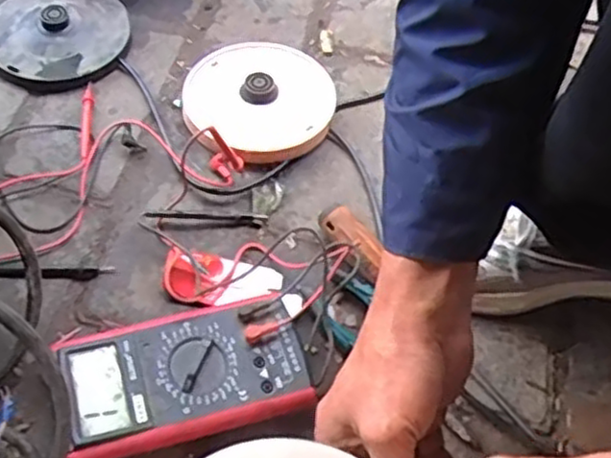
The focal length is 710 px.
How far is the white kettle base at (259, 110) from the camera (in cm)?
67.7
